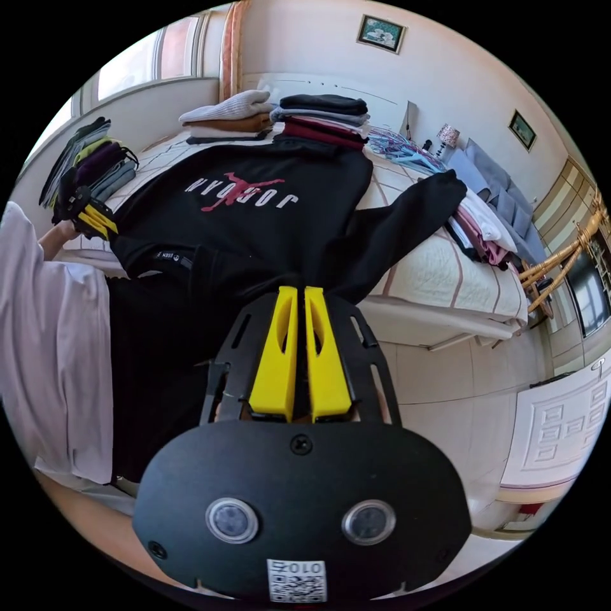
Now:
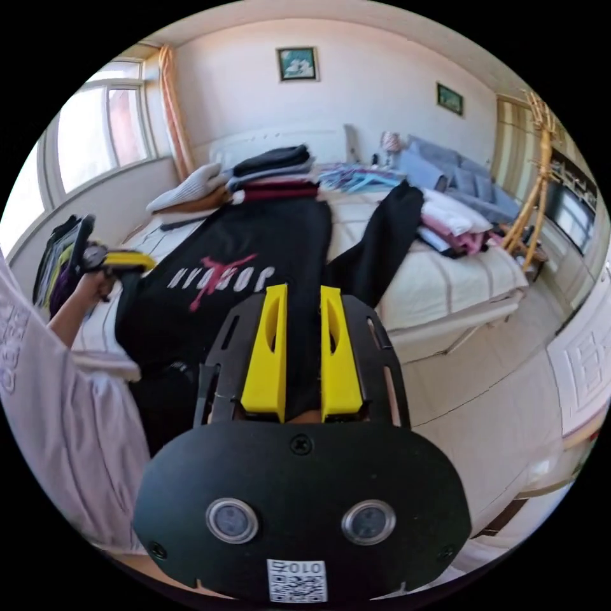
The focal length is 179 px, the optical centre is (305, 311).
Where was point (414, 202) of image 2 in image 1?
[455, 193]
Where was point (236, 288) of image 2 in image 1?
[257, 204]
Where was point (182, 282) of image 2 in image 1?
[201, 189]
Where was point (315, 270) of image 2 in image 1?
[342, 211]
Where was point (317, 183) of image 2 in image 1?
[365, 139]
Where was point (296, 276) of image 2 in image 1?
[321, 209]
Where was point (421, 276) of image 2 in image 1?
[438, 259]
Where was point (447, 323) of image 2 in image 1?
[445, 315]
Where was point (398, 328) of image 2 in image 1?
[402, 298]
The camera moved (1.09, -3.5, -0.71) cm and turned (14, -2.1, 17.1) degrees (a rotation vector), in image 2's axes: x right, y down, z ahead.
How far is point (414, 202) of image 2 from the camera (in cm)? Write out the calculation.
Match in image 1: (455, 193)
Lens distortion: too large to triangulate
Depth ~ 36.5 cm
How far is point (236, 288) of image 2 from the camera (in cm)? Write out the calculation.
Match in image 1: (257, 204)
Lens distortion: too large to triangulate
Depth ~ 30.7 cm
